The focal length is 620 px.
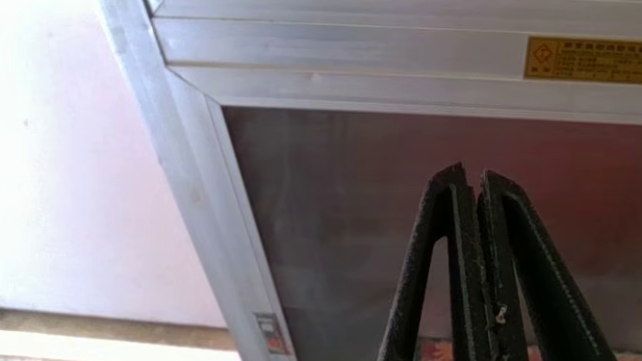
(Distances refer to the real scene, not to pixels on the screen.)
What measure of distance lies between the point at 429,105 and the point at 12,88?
2.029ft

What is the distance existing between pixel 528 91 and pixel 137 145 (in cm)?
59.9

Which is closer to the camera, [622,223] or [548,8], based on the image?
[548,8]

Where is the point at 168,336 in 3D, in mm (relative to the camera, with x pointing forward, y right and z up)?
(1201, -271, -286)

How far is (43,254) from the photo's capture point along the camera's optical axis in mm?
1126

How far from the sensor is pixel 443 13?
0.404 meters

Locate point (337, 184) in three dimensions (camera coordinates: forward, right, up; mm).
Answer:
(537, 16, -3)

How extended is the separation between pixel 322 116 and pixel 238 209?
146mm

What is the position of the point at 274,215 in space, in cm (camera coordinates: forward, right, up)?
(58.4, -3.9, -3.1)

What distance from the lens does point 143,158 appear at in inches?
35.40

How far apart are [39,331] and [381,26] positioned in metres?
1.080

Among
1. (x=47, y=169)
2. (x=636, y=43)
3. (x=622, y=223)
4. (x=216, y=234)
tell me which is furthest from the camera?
(x=47, y=169)

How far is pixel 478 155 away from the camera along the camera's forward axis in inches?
18.89

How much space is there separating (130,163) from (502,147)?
593mm

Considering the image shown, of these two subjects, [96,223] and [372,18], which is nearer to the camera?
[372,18]

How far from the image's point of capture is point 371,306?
0.654 m

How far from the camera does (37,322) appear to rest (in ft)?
4.162

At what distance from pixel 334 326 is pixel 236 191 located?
0.706 feet

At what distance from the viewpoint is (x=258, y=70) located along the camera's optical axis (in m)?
0.470

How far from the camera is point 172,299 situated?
1138mm

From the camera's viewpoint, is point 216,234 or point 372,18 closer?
point 372,18

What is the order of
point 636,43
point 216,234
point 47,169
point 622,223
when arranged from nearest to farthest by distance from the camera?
point 636,43, point 622,223, point 216,234, point 47,169

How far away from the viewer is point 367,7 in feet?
1.362
